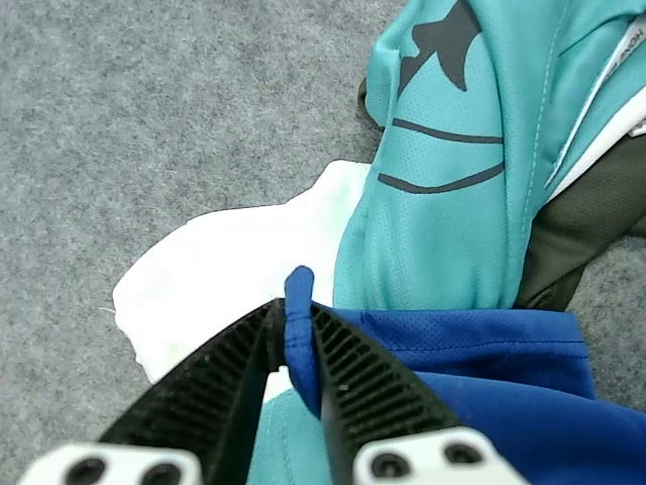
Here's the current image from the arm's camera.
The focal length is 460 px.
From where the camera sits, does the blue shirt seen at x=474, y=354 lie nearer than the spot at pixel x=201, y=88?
yes
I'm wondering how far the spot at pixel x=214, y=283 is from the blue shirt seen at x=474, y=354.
10.2 cm
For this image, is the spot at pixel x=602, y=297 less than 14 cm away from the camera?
no
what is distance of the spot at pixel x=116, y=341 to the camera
22.2 cm
